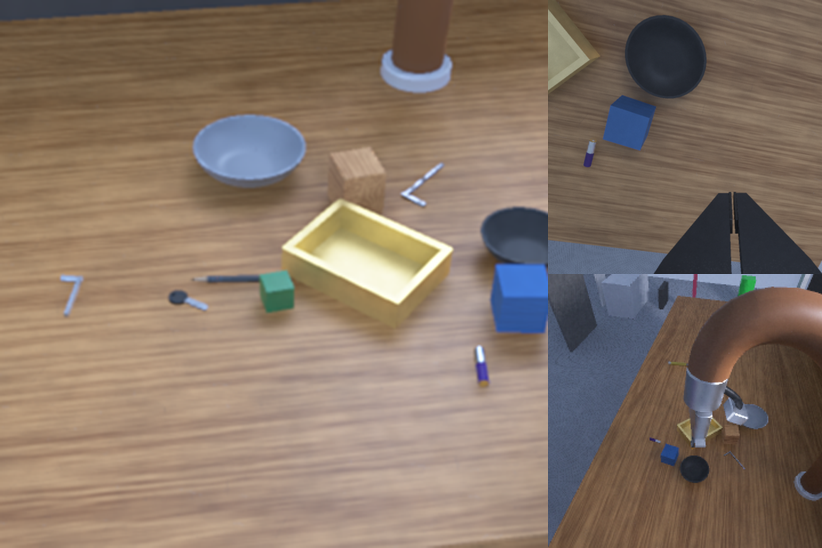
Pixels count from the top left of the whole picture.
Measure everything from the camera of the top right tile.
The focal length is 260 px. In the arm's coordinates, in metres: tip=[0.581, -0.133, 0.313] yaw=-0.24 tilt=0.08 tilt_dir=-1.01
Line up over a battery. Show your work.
Battery: at (590, 153)
Where the gripper would land: (714, 77)
Gap right in the picture ≈ -0.184 m
Gap up in the picture ≈ -0.102 m
Picture right, in the arm's axes = (cos(yaw), sin(yaw)) = (cos(-0.24), sin(-0.24)) = (0.971, -0.238)
Picture up, in the arm's axes = (-sin(yaw), cos(yaw)) = (0.238, 0.971)
Move = gap right · picture right + gap up · picture up = -0.184 · (0.971, -0.238) + (-0.102) · (0.238, 0.971) = (-0.203, -0.055) m
New position = tip + move = (0.581, -0.133) + (-0.203, -0.055) = (0.378, -0.188) m
Distance to move = √((-0.203)² + (-0.055)²) = 0.210 m
Lined up already (within 0.02 m)? 0.210 ≥ 0.02, so no
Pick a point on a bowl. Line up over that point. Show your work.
Bowl: at (665, 56)
Where the gripper would land: (714, 77)
Gap right in the picture ≈ -0.063 m
Gap up in the picture ≈ 0.030 m
Picture right, in the arm's axes = (cos(yaw), sin(yaw)) = (cos(-0.24), sin(-0.24)) = (0.971, -0.238)
Picture up, in the arm's axes = (-sin(yaw), cos(yaw)) = (0.238, 0.971)
Move = gap right · picture right + gap up · picture up = -0.063 · (0.971, -0.238) + 0.030 · (0.238, 0.971) = (-0.054, 0.044) m
New position = tip + move = (0.581, -0.133) + (-0.054, 0.044) = (0.527, -0.089) m
Distance to move = √((-0.054)² + 0.044²) = 0.070 m
Lined up already (within 0.02 m)? 0.070 ≥ 0.02, so no
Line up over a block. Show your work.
Block: at (629, 122)
Where the gripper would land: (714, 77)
Gap right in the picture ≈ -0.109 m
Gap up in the picture ≈ -0.043 m
Picture right, in the arm's axes = (cos(yaw), sin(yaw)) = (cos(-0.24), sin(-0.24)) = (0.971, -0.238)
Picture up, in the arm's axes = (-sin(yaw), cos(yaw)) = (0.238, 0.971)
Move = gap right · picture right + gap up · picture up = -0.109 · (0.971, -0.238) + (-0.043) · (0.238, 0.971) = (-0.116, -0.016) m
New position = tip + move = (0.581, -0.133) + (-0.116, -0.016) = (0.465, -0.149) m
Distance to move = √((-0.116)² + (-0.016)²) = 0.117 m
Lined up already (within 0.02 m)? 0.117 ≥ 0.02, so no
